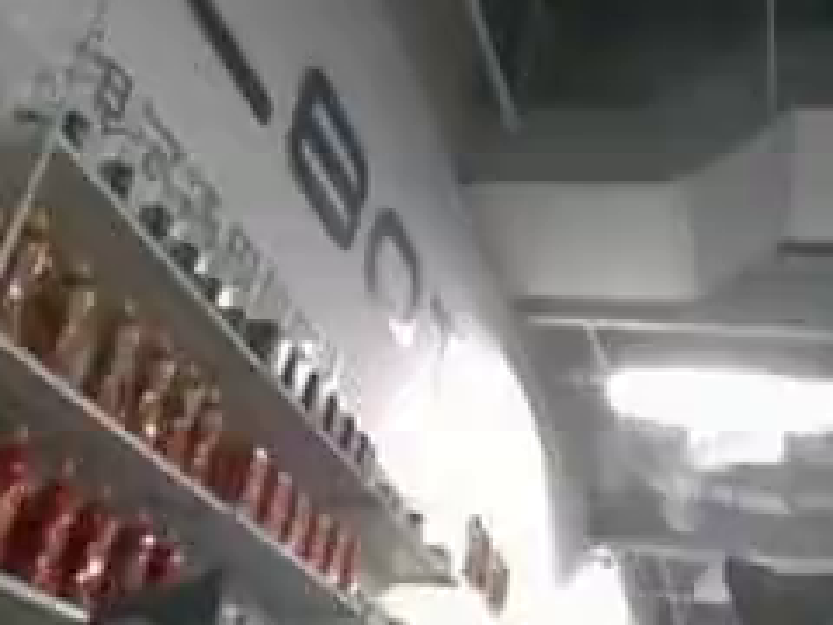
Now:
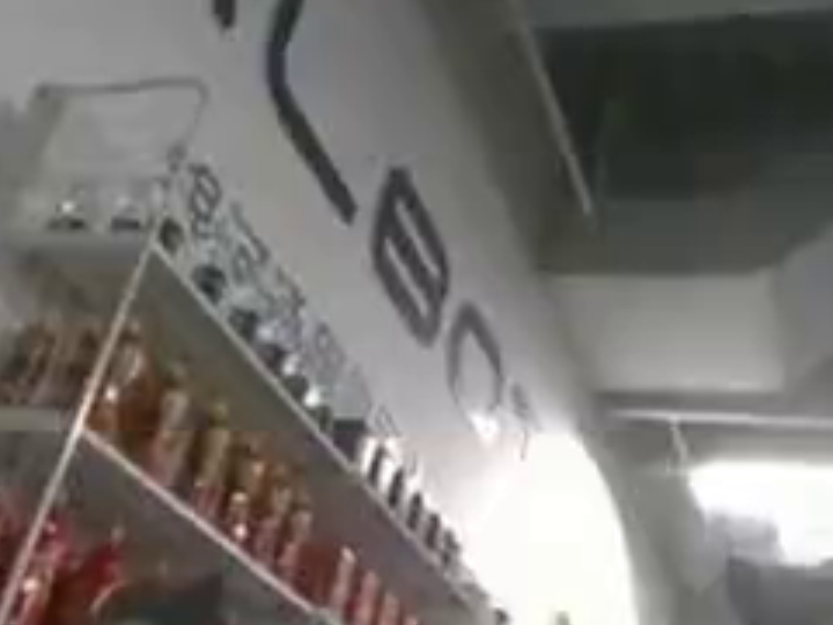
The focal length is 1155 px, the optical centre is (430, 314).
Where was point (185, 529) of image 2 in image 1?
[93, 428]
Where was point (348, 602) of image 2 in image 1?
[262, 501]
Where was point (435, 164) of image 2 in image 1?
[354, 65]
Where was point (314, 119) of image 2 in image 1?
[228, 14]
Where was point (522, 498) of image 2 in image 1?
[439, 402]
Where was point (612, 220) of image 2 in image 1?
[533, 127]
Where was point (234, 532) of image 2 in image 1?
[144, 432]
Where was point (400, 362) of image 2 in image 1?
[318, 265]
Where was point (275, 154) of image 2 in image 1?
[188, 49]
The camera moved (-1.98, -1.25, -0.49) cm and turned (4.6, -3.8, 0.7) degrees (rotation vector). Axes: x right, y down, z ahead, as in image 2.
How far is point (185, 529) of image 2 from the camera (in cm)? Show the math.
In image 1: (93, 428)
Lens distortion: small
Without the rotation = (93, 428) rotated by (-4.6, 3.8, -0.7) degrees = (173, 524)
Parallax in x = 173 − 185 = -12 px
Pixels from centre = 173 − 430 = -257 px
Depth = (focal length × move right − pixels from centre × move ahead) ÷ parallax = (1155 × (-1.98) − (-257) × (-0.49)) ÷ (-12) = (-2286.9 − 125.93) ÷ (-12) = -2412.83 ÷ (-12) = 201.1 cm
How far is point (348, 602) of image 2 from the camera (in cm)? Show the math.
In image 1: (262, 501)
Lens distortion: small
Without the rotation = (262, 501) rotated by (-4.6, 3.8, -0.7) degrees = (340, 597)
Parallax in x = 340 − 348 = -8 px, too small to triangulate
Depth ≈ 279.9 cm
